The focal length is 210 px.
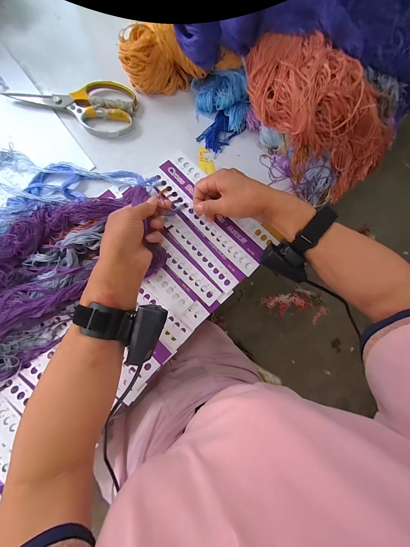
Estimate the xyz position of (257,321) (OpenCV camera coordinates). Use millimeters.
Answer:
(238, 219, 979)

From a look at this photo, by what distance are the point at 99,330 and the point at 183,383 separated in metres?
0.205

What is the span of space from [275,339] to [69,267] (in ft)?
3.024

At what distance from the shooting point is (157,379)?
420 millimetres

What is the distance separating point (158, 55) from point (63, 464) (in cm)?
55.1

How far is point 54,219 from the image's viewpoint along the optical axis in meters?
0.332

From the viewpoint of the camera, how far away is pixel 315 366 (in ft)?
3.482

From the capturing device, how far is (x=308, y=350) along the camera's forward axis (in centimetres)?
107.1

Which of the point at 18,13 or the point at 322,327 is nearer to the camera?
the point at 18,13

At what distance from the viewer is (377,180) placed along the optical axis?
127.3cm

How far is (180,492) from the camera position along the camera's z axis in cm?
17.4

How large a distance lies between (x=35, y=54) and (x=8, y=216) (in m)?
0.305

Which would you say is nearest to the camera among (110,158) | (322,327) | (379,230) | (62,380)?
(62,380)

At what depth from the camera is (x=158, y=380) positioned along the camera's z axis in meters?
0.418

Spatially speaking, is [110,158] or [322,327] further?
[322,327]

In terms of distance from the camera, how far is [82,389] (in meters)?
0.226

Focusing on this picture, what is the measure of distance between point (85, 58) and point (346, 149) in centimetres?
48.7

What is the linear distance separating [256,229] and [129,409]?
0.399m

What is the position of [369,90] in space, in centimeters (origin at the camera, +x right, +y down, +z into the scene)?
(22.8, -25.4, 29.8)

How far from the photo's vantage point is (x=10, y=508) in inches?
7.11

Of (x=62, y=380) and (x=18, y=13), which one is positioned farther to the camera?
(x=18, y=13)

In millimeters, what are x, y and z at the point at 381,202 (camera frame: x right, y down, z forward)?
(1081, -436, 1314)

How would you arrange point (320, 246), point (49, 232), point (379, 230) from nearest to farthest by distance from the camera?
point (320, 246) → point (49, 232) → point (379, 230)
